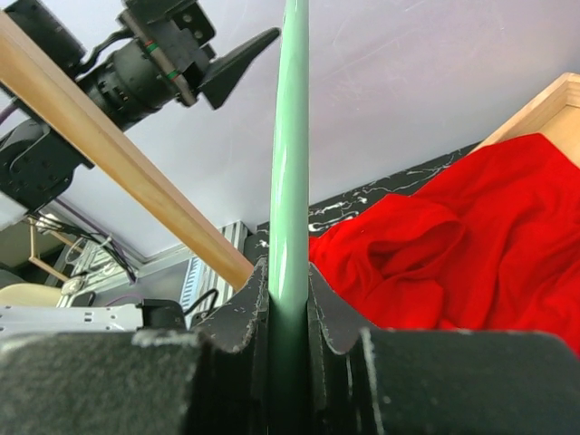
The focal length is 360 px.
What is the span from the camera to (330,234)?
523 millimetres

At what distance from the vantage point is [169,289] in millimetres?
754

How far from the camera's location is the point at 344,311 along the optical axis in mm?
91

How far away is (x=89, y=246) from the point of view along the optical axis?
1071 mm

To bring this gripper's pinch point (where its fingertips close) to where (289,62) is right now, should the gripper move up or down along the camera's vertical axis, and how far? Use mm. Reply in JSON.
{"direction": "up", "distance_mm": 81}

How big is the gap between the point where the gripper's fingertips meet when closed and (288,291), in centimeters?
4.7

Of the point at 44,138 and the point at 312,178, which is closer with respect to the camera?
the point at 44,138

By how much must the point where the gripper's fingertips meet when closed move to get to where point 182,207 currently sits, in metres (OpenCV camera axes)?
(-0.071, -0.028, 0.083)

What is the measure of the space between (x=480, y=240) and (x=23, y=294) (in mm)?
1457

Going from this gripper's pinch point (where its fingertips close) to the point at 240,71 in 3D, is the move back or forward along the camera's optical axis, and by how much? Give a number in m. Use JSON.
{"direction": "forward", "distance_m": 0.129}

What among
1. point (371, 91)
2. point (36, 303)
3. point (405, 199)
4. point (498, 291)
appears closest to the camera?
point (498, 291)

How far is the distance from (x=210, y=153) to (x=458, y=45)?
441 millimetres

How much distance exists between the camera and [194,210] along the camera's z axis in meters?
0.250

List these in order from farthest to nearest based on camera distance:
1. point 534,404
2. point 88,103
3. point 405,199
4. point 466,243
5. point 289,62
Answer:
point 405,199 → point 466,243 → point 88,103 → point 289,62 → point 534,404

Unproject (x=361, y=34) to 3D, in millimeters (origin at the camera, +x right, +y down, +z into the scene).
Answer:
(97, -269, 508)

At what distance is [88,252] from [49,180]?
839 mm

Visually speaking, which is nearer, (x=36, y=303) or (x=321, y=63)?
(x=321, y=63)

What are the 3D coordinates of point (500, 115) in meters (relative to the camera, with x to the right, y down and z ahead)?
(0.351, -0.179, 0.595)

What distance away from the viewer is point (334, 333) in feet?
0.243

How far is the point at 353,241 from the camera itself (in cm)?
48.3

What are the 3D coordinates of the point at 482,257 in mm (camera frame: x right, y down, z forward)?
(238, 46, 444)

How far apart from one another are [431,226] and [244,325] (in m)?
0.416

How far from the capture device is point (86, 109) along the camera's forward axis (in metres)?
0.186

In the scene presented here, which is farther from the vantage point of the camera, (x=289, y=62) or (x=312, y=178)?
(x=312, y=178)

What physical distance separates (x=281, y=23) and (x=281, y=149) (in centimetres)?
45.3

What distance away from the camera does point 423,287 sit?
44.4 cm

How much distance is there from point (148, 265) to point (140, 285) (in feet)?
0.167
